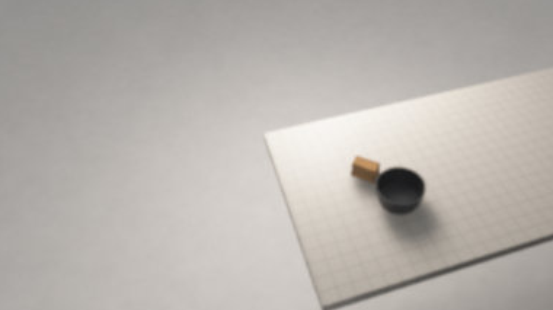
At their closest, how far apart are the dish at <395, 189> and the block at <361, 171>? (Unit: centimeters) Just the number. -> 1.3
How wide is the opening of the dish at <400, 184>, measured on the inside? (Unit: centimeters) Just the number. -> 11.2
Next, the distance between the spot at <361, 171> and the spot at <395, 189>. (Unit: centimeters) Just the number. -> 9.3
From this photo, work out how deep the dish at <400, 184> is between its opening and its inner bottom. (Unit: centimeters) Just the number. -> 4.7
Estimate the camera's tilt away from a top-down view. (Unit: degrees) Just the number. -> 45
